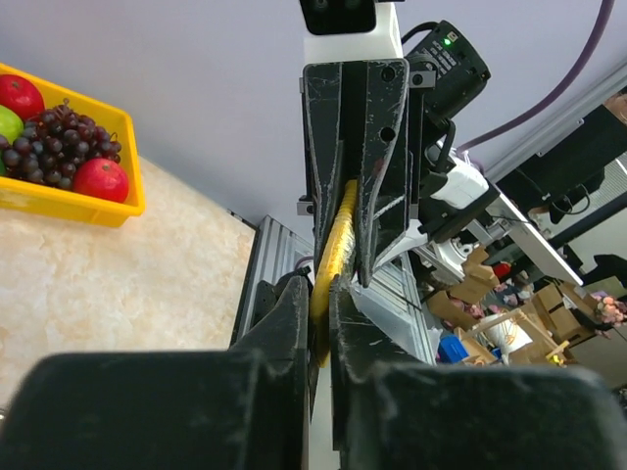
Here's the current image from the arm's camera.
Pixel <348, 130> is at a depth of two hundred twenty-three millimetres.
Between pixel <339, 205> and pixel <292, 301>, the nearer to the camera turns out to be pixel <292, 301>.
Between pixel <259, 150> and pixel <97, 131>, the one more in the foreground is pixel <97, 131>.
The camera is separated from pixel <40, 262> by four hundred ninety-seven millimetres.
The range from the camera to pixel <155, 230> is six hundred sixty-seven millimetres.
